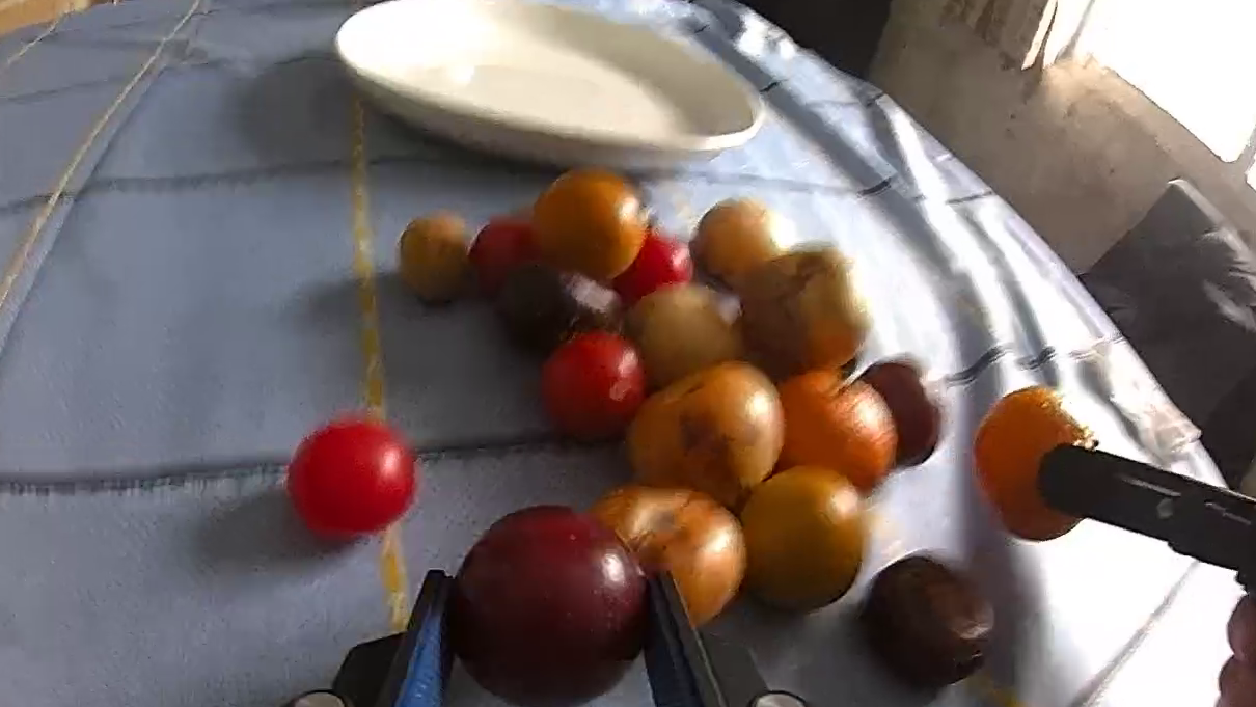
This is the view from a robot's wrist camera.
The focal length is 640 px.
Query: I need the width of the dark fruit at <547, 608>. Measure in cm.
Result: 3.8 cm.
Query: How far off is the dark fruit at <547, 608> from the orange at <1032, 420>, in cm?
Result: 14.8 cm.
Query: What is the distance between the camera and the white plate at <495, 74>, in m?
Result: 0.371 m.
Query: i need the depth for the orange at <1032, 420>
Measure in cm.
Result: 14.5 cm.
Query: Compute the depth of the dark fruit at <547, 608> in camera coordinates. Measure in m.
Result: 0.109 m.
